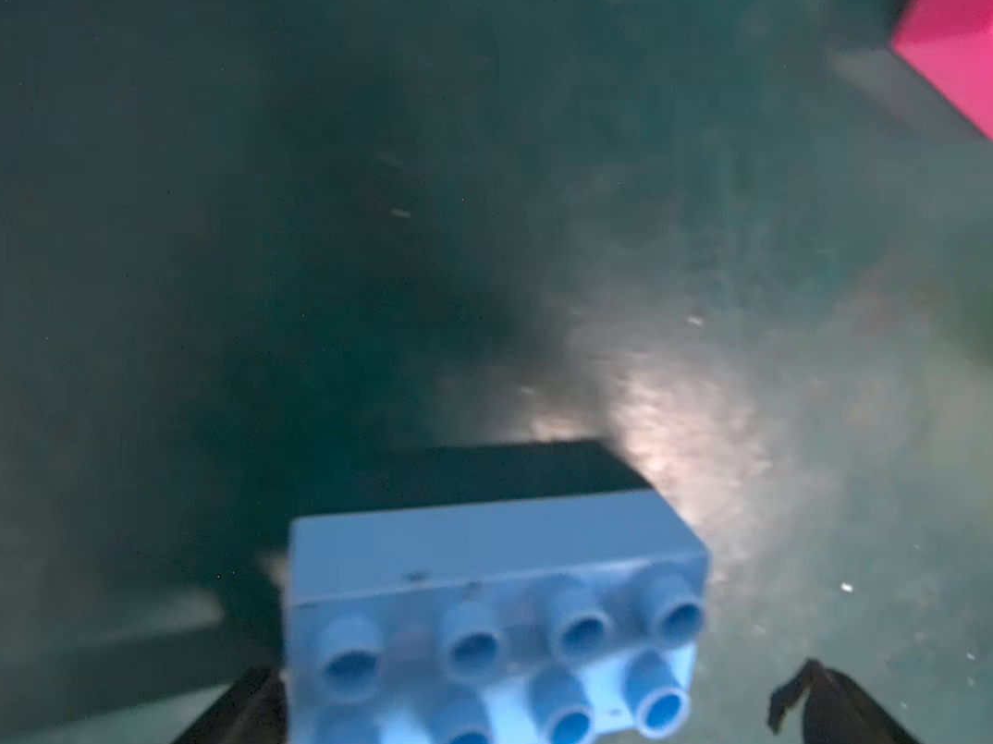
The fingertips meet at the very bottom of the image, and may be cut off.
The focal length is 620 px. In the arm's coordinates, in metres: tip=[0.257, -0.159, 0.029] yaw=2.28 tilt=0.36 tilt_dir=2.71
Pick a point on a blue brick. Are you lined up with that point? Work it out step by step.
Blue brick: at (489, 644)
Going straight down, the gripper lands at: (544, 711)
Error right in the picture ≈ -0.008 m
Error up in the picture ≈ 0.016 m
Picture right, in the arm's axes = (cos(yaw), sin(yaw)) = (cos(2.28), sin(2.28)) = (-0.651, 0.759)
Picture up, in the arm's axes = (-sin(yaw), cos(yaw)) = (-0.759, -0.651)
Move = error right * picture right + error up * picture up = -0.008 * (-0.651, 0.759) + 0.016 * (-0.759, -0.651) = (-0.007, -0.016) m
Goal = tip + move = (0.257, -0.159) + (-0.007, -0.016) = (0.250, -0.175) m
Length of the move = sqrt((-0.007)^2 + (-0.016)^2) = 0.017 m
Lined up (within 0.02 m)? 0.017 < 0.02, so yes
